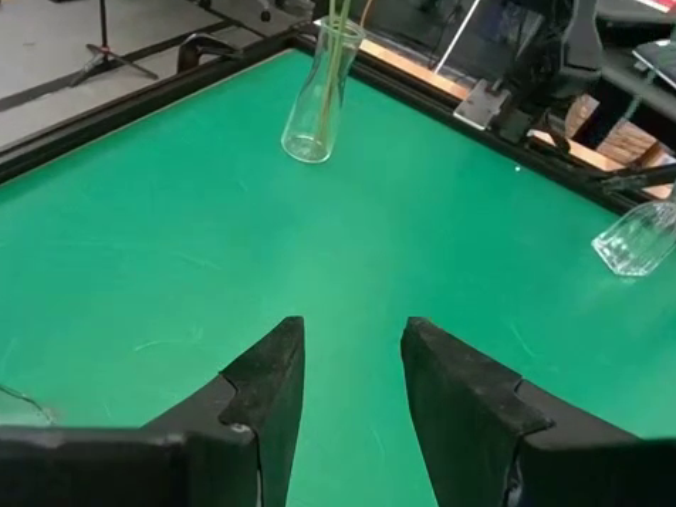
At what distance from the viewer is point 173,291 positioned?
14.41 inches

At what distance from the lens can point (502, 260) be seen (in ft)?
1.75

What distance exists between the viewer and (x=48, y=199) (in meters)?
0.39

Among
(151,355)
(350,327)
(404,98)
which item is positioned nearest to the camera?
(151,355)

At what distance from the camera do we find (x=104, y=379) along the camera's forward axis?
11.82 inches

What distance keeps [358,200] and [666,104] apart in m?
0.70

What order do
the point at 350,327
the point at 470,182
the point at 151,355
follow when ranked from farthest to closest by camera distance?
the point at 470,182 > the point at 350,327 > the point at 151,355

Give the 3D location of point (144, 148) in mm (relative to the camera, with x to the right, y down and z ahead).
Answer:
(-206, -112, 473)

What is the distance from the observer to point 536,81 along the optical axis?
0.64 meters

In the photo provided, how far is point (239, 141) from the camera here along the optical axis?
21.01 inches

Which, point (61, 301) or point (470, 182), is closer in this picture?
point (61, 301)

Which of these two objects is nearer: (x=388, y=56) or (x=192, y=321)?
(x=192, y=321)

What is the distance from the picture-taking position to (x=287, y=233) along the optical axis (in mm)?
454

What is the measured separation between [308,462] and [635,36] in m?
1.13

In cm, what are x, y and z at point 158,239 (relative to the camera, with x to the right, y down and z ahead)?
(-16.0, -1.3, 39.6)

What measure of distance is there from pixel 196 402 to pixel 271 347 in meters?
0.02

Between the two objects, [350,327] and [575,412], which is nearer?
[575,412]

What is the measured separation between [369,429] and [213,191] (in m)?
0.27

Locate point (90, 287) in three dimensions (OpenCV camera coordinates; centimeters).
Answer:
(-19.3, 2.7, 34.3)

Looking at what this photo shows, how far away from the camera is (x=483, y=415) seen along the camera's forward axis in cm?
6.9

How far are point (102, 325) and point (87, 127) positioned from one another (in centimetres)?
23.3

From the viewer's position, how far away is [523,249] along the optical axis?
56.3 cm

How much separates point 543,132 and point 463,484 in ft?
2.44
